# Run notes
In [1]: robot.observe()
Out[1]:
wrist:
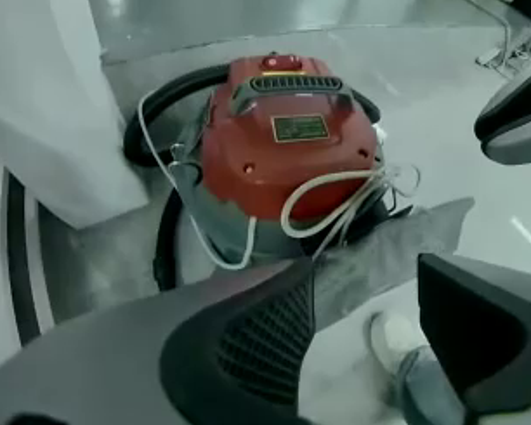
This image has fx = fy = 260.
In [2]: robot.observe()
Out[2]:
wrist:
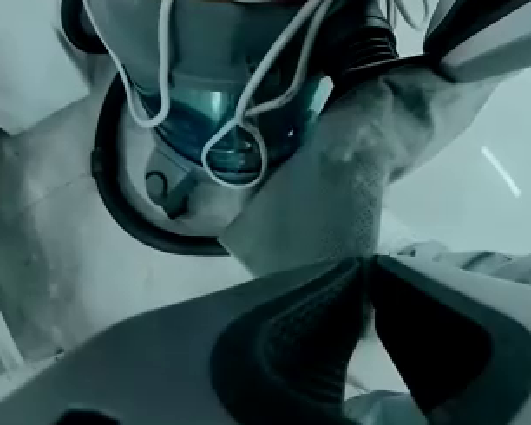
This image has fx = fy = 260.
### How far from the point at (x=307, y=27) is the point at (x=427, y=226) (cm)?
54.0

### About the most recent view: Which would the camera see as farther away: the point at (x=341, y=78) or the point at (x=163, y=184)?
point at (x=163, y=184)

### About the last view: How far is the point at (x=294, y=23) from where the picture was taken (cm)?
14.0

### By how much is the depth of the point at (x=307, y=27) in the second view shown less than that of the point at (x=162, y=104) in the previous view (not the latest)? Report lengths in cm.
31.8

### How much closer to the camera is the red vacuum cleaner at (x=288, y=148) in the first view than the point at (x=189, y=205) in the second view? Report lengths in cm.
21.6

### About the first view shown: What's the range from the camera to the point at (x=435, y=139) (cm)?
81.5

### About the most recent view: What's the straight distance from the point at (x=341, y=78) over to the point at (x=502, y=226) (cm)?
71.1

